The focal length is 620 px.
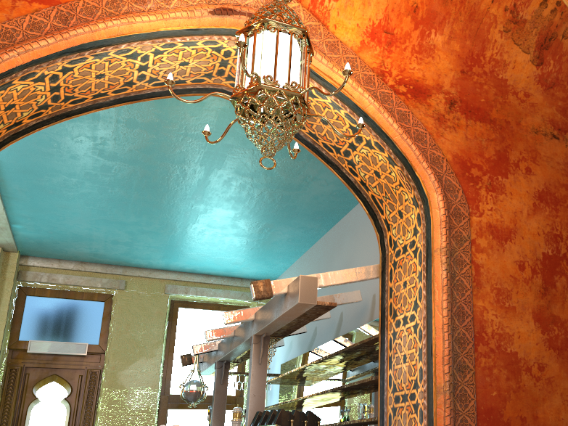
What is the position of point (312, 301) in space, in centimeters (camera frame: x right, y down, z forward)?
(26, 80, 556)

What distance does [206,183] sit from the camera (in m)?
8.43

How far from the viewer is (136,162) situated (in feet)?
26.2

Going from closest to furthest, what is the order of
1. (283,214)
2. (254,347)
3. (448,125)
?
(448,125) < (254,347) < (283,214)

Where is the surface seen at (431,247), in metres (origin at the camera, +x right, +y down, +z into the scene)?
(1.26, 0.29, 5.17)

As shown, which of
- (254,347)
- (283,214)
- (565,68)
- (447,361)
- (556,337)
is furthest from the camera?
(283,214)

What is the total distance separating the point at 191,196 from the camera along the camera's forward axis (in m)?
8.87

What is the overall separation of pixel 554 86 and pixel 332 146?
2326mm

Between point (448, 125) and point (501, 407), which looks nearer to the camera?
point (501, 407)

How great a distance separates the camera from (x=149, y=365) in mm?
11714

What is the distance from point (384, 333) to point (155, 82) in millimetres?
3088

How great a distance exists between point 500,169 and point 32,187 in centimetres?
618

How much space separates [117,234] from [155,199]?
1768mm

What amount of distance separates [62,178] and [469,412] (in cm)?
610

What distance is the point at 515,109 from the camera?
5.88 metres

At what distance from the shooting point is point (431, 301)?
16.4 ft

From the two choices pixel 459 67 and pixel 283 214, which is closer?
pixel 459 67

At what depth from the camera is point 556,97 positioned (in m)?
6.04

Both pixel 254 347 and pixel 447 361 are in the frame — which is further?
pixel 254 347

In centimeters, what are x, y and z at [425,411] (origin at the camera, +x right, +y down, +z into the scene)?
(116, 161, 479)

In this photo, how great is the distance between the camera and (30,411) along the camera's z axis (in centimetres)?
1120

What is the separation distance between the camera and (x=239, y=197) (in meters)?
8.81

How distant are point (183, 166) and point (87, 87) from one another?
2.56m
